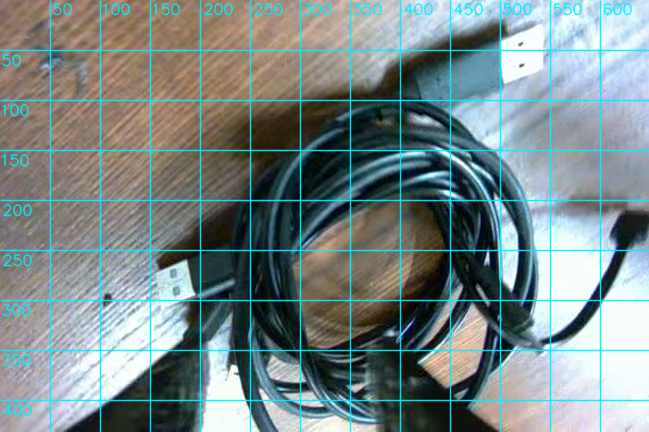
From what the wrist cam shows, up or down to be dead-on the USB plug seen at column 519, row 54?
up
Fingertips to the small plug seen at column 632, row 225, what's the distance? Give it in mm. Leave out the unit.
157
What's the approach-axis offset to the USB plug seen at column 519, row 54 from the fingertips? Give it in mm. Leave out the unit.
53
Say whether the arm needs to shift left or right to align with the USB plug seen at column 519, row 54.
right
